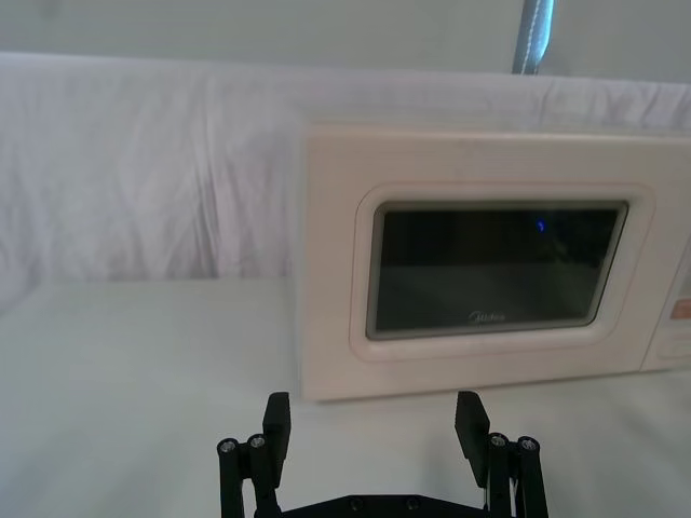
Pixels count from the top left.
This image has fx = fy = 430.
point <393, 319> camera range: 14.6 in
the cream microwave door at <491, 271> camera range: 14.6 in
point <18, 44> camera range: 29.2 in
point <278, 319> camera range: 21.4 in
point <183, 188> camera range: 25.4 in
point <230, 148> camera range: 25.0 in
